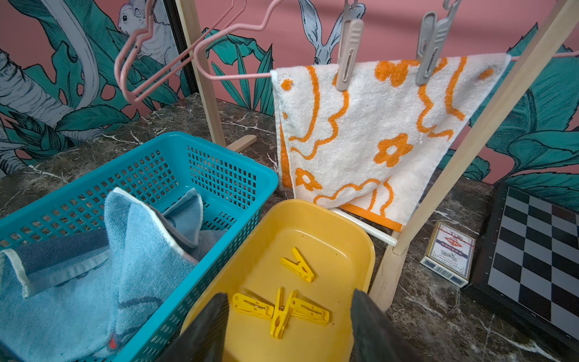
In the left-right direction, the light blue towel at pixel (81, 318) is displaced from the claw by 0.245 m to the left.
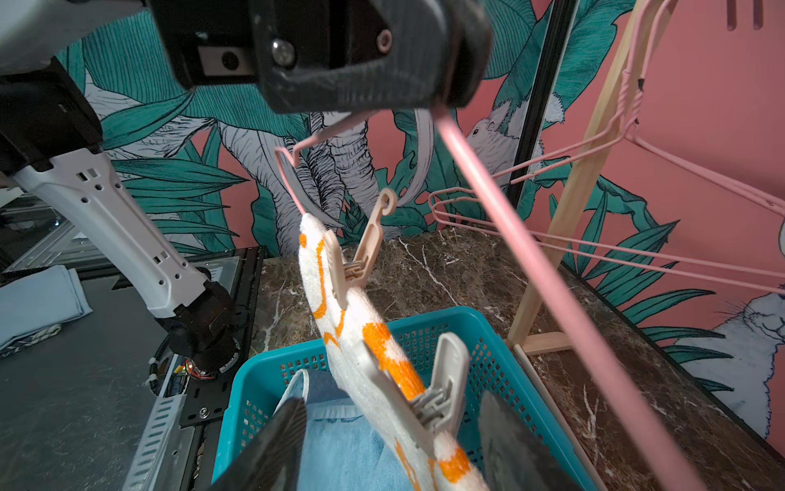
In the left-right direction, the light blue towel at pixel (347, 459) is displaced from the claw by 0.052 m to the left.
